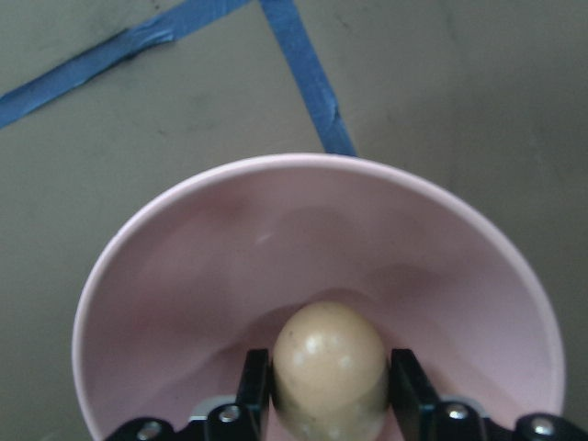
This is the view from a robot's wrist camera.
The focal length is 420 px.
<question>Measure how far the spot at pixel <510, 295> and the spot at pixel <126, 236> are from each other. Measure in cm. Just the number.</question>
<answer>10.1</answer>
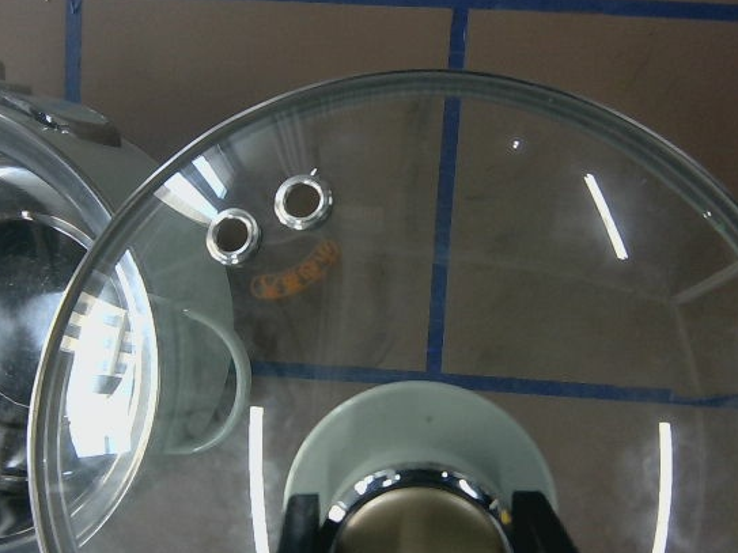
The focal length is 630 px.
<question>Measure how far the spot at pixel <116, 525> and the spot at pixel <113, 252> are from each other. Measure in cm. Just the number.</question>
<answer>9.7</answer>
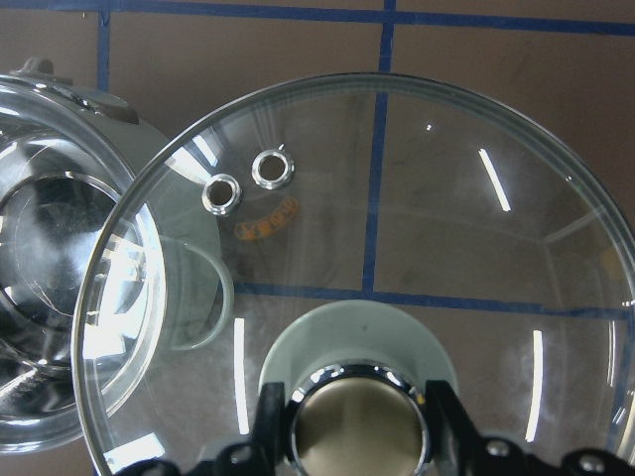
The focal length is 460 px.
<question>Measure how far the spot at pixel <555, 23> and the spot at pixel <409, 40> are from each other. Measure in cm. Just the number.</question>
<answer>11.9</answer>
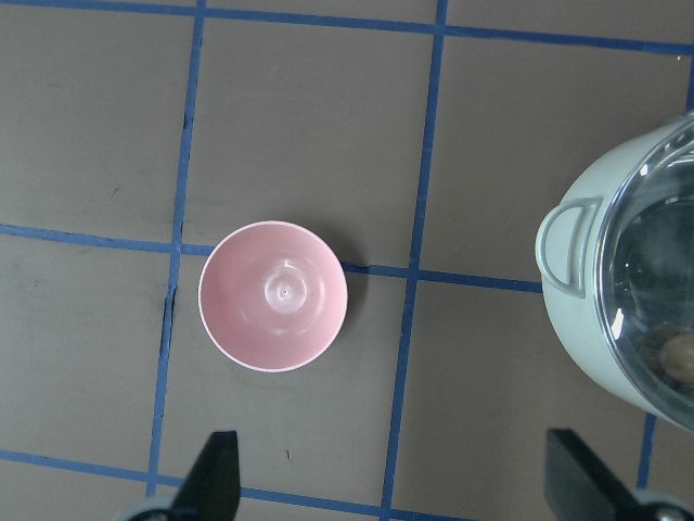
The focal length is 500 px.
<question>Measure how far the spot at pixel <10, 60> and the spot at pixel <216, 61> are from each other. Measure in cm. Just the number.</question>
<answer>22.2</answer>
